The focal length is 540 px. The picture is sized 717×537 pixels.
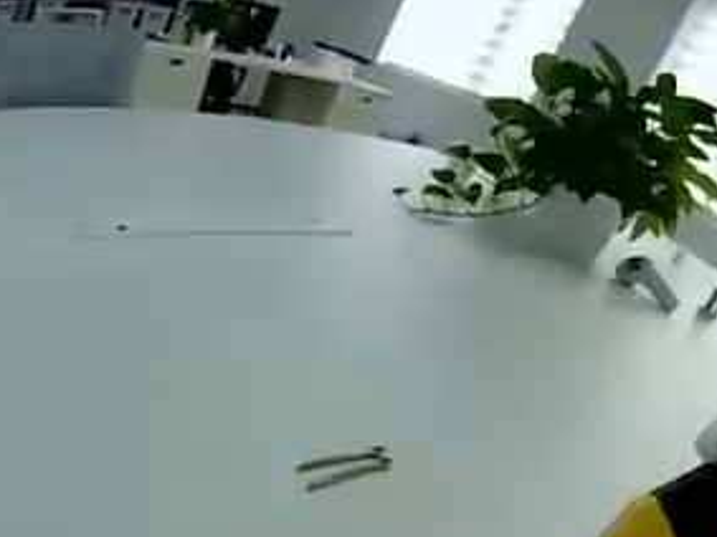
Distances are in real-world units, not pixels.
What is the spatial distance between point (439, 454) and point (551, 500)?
2.91 inches

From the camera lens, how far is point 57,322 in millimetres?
315

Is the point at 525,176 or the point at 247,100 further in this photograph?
the point at 247,100

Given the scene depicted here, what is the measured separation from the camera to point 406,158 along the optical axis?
1162 millimetres

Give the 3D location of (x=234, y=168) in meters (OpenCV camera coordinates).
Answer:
(-0.172, -0.141, 0.716)

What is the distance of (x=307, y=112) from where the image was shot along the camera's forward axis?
3344 millimetres

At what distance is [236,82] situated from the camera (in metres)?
3.778

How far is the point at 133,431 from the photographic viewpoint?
0.827ft

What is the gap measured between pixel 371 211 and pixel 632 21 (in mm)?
2481

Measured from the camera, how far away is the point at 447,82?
351.0 centimetres

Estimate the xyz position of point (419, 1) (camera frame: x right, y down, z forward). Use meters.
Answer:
(0.315, -2.097, 3.812)

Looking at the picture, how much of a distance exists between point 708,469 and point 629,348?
1.683 ft

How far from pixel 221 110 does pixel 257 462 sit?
12.602ft

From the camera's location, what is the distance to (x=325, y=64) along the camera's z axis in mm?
3611

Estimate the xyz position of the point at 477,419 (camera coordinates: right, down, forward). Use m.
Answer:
(0.079, 0.101, 0.343)

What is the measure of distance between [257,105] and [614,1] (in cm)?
259.8

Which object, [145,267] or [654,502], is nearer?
[654,502]

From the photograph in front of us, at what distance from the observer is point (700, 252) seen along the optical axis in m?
2.051

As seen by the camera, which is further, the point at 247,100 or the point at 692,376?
the point at 247,100

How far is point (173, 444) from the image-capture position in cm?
25.2

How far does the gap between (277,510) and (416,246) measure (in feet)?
1.447

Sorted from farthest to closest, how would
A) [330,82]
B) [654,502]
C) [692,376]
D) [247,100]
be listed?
[247,100] > [330,82] > [692,376] > [654,502]

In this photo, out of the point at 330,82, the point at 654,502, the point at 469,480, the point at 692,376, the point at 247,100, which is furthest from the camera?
the point at 247,100
